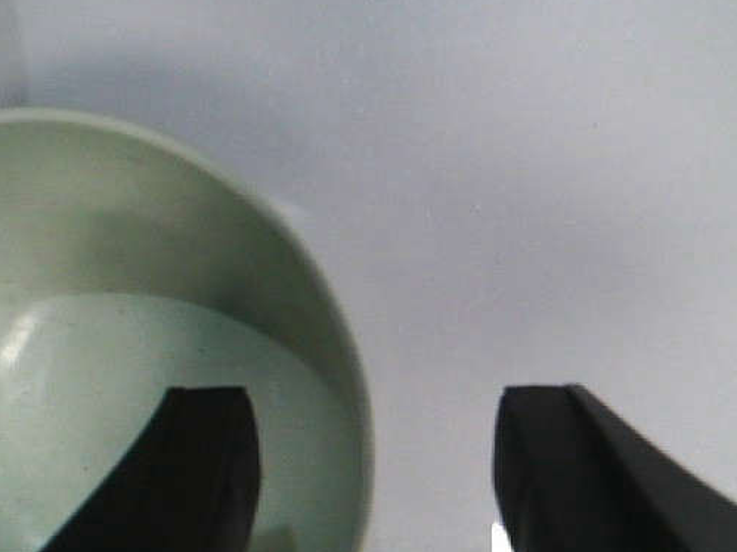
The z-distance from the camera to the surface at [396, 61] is 192 mm.
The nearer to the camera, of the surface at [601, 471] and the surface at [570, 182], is the surface at [601, 471].
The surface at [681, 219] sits 188 mm from the camera.
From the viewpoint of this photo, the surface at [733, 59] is 186 mm away.
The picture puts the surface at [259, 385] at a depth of 182 mm.
